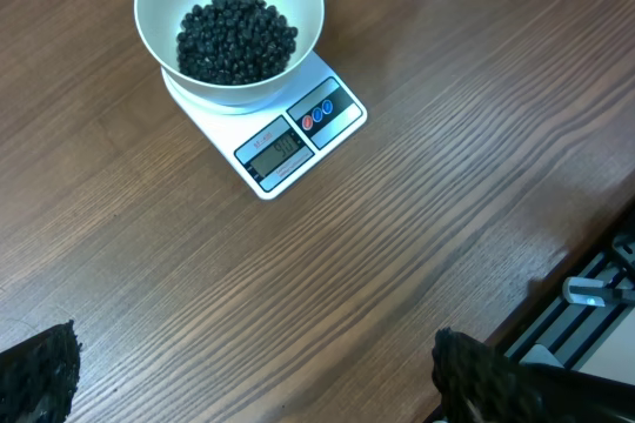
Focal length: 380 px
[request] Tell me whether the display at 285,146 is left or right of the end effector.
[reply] The answer is right.
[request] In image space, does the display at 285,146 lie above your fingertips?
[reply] Yes.
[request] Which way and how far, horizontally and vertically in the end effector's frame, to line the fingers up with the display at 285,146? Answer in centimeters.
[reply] You'd move 2.1cm right and 4.0cm down.
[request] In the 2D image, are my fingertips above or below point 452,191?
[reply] The fingertips appear below point 452,191 in the 2D image.
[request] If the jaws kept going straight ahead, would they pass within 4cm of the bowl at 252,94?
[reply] Yes
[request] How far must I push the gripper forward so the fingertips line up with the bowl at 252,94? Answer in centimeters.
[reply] Close to 28.8cm.
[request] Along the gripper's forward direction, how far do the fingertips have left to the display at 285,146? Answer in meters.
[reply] About 0.315m along the axis.
